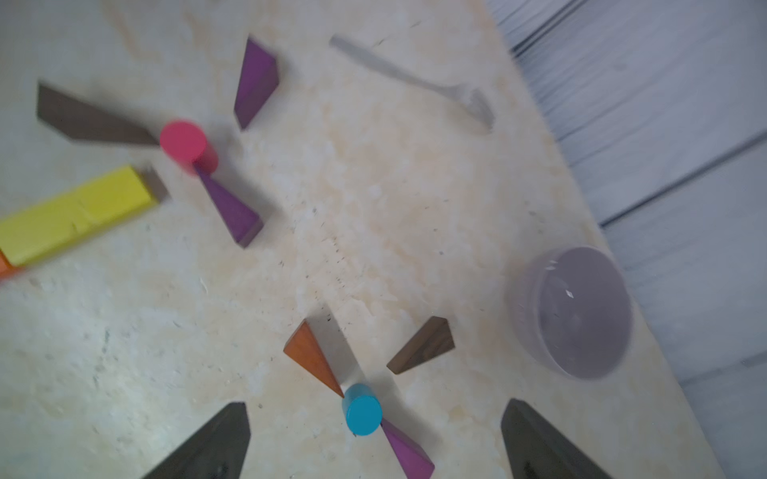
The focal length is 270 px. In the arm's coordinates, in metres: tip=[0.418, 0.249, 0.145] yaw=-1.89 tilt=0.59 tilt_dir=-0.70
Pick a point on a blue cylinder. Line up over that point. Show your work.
Blue cylinder: pixel (360, 404)
Going straight down, the gripper lands at: (338, 328)
Offset right in the picture ≈ 0.015 m
Offset up in the picture ≈ -0.050 m
Picture right, in the arm's axes = (cos(yaw), sin(yaw)) = (cos(-1.89), sin(-1.89)) = (-0.314, -0.949)
Picture up, in the arm's axes = (-sin(yaw), cos(yaw)) = (0.949, -0.314)
Move = offset right · picture right + offset up · picture up = 0.015 · (-0.314, -0.949) + (-0.050) · (0.949, -0.314) = (-0.052, 0.001) m
Goal = tip + move = (0.418, 0.249) + (-0.052, 0.001) = (0.366, 0.250) m
Length of the move = √((-0.052)² + 0.001²) = 0.052 m
Lined up before the move (within 0.02 m)? 0.052 ≥ 0.02, so no
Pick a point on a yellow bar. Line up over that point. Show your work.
Yellow bar: pixel (60, 222)
Going straight down, the gripper lands at: (338, 328)
Offset right in the picture ≈ -0.196 m
Offset up in the picture ≈ 0.077 m
Picture right, in the arm's axes = (cos(yaw), sin(yaw)) = (cos(-1.89), sin(-1.89)) = (-0.314, -0.949)
Picture up, in the arm's axes = (-sin(yaw), cos(yaw)) = (0.949, -0.314)
Move = offset right · picture right + offset up · picture up = -0.196 · (-0.314, -0.949) + 0.077 · (0.949, -0.314) = (0.135, 0.162) m
Goal = tip + move = (0.418, 0.249) + (0.135, 0.162) = (0.553, 0.411) m
Length of the move = √(0.135² + 0.162²) = 0.211 m
Lined up before the move (within 0.02 m)? 0.211 ≥ 0.02, so no
